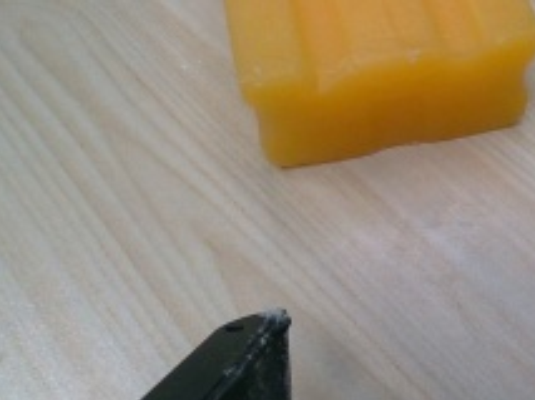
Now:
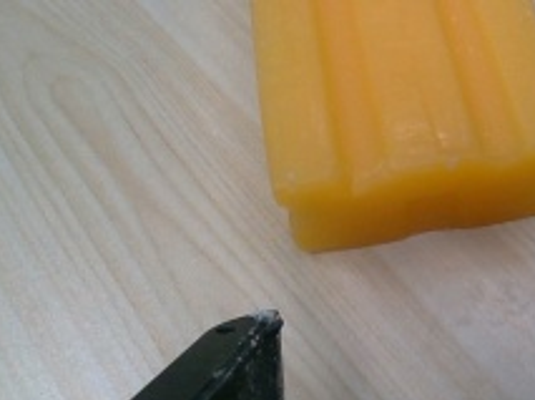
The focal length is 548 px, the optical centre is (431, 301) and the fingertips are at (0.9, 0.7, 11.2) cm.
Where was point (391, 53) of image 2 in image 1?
out of view
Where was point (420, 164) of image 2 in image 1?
[383, 58]
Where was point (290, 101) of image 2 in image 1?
[254, 8]
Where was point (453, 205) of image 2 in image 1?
[418, 112]
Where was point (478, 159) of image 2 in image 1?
[439, 54]
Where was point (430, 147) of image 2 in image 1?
[391, 40]
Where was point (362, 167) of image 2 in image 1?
[327, 63]
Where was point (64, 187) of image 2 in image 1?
[33, 119]
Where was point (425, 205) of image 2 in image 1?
[391, 111]
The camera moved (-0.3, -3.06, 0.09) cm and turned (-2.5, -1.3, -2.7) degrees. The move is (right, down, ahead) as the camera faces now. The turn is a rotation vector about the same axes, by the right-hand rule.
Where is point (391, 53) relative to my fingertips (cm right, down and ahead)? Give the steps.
Match in image 1: out of view, so can't triangulate
Depth by eye ≈ 13.1 cm
Right of the camera = (x − centre x) × depth / focal length = (391 − 431) × 13.1 / 548 = -1.0 cm
Down from the camera = (y − centre y) × depth / focal length = (53 − 301) × 13.1 / 548 = -5.9 cm
Offset = (right, down, depth) − fingertips = (-1.0, -5.9, 13.1) − (0.9, 0.7, 11.2) = (-1.9, -6.6, 1.9) cm
Between the fingers? no
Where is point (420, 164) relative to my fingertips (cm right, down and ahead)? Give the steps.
Match in image 1: (383, 58)
Lens distortion: small
Without the rotation = (383, 58) rotated by (2.5, 1.3, 2.7) degrees = (407, 27)
Shift in y = 27 − 164 = -137 px
Pixels from centre = 27 − 301 = -274 px
Depth = (focal length × move down − pixels from centre × move ahead) / shift = (548 × (-3.06) − (-274) × 0.09) / (-137) = (-1676.88 − (-24.66)) / (-137) = -1652.22 / (-137) = 12.1 cm
Right of the camera = (x − centre x) × depth / focal length = (420 − 431) × 12.1 / 548 = -0.2 cm
Down from the camera = (y − centre y) × depth / focal length = (164 − 301) × 12.1 / 548 = -3.0 cm
Offset = (right, down, depth) − fingertips = (-0.2, -3.0, 12.1) − (0.9, 0.7, 11.2) = (-1.1, -3.7, 0.9) cm
Between the fingers? no
